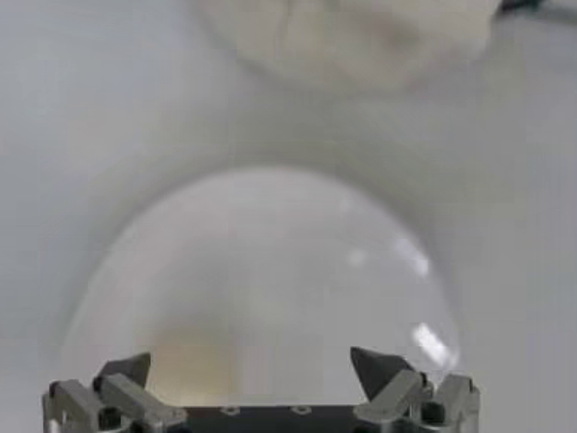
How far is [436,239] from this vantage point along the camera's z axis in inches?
17.78

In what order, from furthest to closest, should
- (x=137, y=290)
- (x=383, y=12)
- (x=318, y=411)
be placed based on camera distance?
(x=137, y=290)
(x=383, y=12)
(x=318, y=411)

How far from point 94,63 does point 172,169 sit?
0.10 metres

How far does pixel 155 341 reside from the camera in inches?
14.10

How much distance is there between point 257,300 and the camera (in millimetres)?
389

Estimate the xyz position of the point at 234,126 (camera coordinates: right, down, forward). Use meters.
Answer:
(-0.045, -0.073, 0.405)

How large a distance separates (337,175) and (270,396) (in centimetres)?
19.0

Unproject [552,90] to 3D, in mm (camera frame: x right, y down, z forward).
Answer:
(250, -120, 509)

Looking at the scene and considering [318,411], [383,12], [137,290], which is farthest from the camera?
[137,290]

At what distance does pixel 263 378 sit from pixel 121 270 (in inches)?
5.49

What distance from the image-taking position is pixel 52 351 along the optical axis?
0.34 m

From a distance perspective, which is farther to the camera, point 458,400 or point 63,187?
point 63,187

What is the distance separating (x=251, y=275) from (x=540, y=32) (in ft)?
1.22

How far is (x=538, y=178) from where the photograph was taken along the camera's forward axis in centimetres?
49.3

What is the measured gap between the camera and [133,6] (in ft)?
1.28

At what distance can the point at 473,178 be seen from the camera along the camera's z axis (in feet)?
1.54

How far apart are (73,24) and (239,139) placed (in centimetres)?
15.5

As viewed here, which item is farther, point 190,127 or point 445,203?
point 445,203

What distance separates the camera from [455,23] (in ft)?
0.81

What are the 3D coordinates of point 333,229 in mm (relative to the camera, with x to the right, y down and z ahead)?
(35, 11, 407)

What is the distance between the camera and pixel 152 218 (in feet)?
1.16

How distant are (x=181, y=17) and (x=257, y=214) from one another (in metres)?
0.17

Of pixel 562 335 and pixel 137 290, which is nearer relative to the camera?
pixel 137 290
